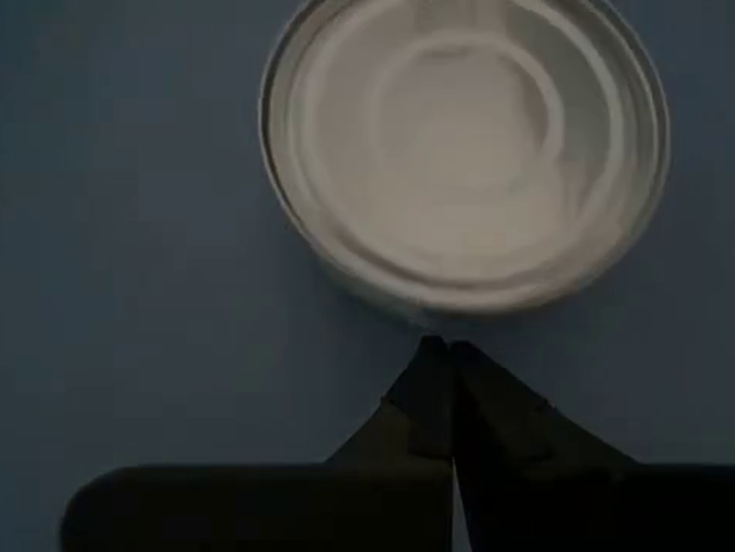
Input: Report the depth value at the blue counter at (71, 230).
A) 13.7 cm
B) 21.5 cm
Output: A
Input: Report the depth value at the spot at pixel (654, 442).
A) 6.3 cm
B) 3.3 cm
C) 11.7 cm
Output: C
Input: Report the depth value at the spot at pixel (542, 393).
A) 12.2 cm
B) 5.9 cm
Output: A
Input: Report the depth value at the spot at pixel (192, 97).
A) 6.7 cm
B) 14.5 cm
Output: B
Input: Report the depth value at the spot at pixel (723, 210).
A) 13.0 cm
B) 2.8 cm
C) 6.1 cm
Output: A
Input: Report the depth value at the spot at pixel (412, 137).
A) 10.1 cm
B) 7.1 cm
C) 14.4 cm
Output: A
